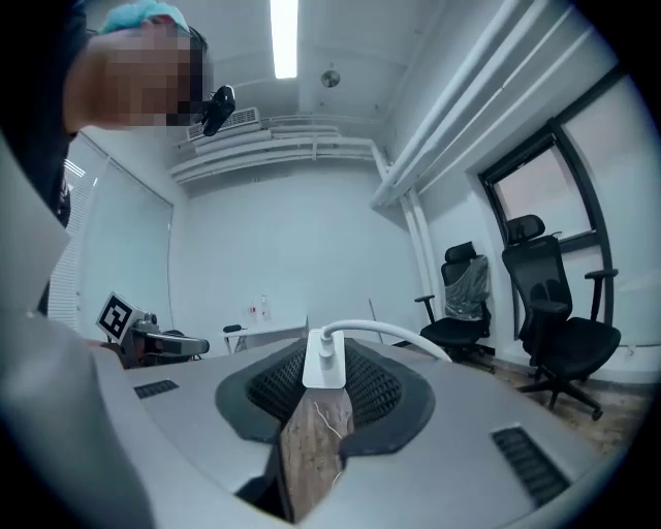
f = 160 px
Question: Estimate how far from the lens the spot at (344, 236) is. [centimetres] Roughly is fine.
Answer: approximately 207 centimeters

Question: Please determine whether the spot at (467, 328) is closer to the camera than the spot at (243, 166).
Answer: yes

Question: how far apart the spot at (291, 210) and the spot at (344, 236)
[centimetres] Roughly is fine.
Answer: approximately 80 centimeters

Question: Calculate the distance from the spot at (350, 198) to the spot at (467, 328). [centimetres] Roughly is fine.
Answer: approximately 210 centimeters

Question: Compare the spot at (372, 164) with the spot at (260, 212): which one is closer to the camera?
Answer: the spot at (260, 212)

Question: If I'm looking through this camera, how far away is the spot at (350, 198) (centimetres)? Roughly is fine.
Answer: approximately 218 centimeters

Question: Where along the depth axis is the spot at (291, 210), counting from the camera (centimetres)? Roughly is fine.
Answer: approximately 203 centimeters

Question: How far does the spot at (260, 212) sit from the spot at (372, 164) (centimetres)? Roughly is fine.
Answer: approximately 199 centimeters

